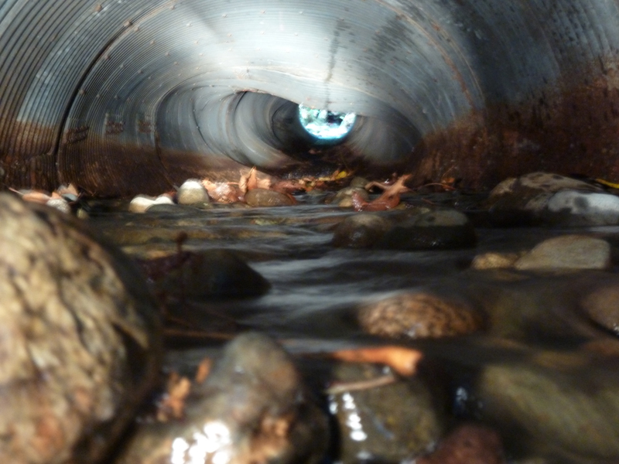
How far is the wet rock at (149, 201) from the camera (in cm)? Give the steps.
Endpoints: (128, 204), (174, 203)
True size ≈ 12.4 cm
Apparent size = √((174 - 128)² + (204 - 203)²) = 46 px
Focal length ≈ 1390 px
Depth = focal length · true size / apparent size = 1390 · 12.4 / 46 = 374.7 cm
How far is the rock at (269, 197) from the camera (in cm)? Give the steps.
Endpoints: (244, 200), (294, 200)
True size ≈ 15.0 cm
Apparent size = 294 - 244 = 50 px
Depth = focal length · true size / apparent size = 1390 · 15.0 / 50 = 417.0 cm
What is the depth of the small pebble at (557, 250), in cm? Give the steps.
Endpoints: (515, 262), (610, 259)
True size ≈ 10.7 cm
Apparent size = √((610 - 515)² + (262 - 259)²) = 95 px
Depth = focal length · true size / apparent size = 1390 · 10.7 / 95 = 156.6 cm
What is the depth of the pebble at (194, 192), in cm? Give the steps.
Endpoints: (176, 195), (208, 195)
True size ≈ 9.7 cm
Apparent size = 208 - 176 = 32 px
Depth = focal length · true size / apparent size = 1390 · 9.7 / 32 = 421.3 cm
